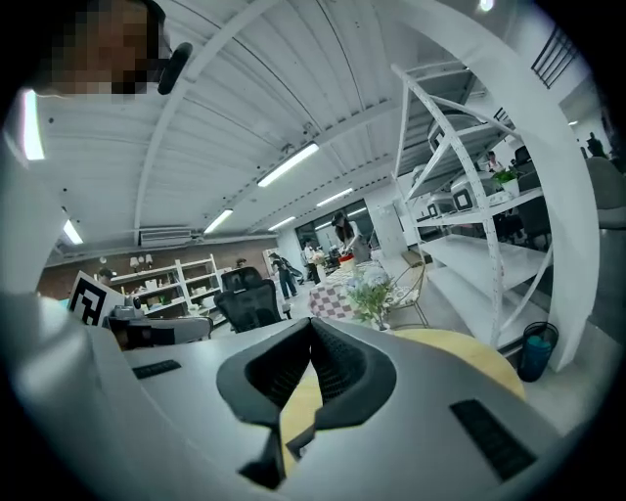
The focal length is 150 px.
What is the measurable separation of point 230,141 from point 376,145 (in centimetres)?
291.9

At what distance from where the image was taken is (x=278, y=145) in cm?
210.7

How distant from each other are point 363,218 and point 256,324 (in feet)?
15.295

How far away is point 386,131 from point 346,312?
3317mm

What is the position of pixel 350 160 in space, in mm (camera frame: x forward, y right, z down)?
(3227, 912, -2077)

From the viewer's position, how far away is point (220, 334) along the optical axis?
2826 millimetres

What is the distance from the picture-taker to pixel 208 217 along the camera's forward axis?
11.525 ft

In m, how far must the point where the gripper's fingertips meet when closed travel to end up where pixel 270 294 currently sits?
1.182

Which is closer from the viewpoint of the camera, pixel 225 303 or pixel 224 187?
pixel 225 303

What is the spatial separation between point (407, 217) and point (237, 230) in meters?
5.890

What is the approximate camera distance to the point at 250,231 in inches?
198.46

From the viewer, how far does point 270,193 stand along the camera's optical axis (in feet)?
11.881

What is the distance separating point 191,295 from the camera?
10.608 ft

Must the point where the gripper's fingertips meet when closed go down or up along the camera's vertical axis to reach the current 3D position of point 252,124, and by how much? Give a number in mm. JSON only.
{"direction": "up", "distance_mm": 1663}

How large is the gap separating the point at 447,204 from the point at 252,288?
2019mm

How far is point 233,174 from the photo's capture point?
7.792 ft

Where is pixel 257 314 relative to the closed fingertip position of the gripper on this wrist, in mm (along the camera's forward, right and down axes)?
(1051, -466, 529)

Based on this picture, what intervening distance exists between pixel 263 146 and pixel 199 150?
0.967 metres

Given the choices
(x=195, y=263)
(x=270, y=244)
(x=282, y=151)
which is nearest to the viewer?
(x=282, y=151)

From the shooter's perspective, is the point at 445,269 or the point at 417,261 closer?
the point at 445,269

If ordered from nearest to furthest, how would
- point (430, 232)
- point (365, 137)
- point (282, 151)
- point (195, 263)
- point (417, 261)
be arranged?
1. point (282, 151)
2. point (365, 137)
3. point (417, 261)
4. point (195, 263)
5. point (430, 232)

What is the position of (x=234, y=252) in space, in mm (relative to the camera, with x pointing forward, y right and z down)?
(4888, -2797, 221)

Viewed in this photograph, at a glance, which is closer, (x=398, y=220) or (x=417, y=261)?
(x=417, y=261)

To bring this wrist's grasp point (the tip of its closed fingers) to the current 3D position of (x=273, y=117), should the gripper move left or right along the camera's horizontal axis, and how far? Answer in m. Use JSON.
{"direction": "left", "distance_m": 0.515}

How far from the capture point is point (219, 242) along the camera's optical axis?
444.0cm

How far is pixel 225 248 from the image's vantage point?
4.713 metres

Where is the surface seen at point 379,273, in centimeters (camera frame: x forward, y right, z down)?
(38.3, 18.2, 7.4)
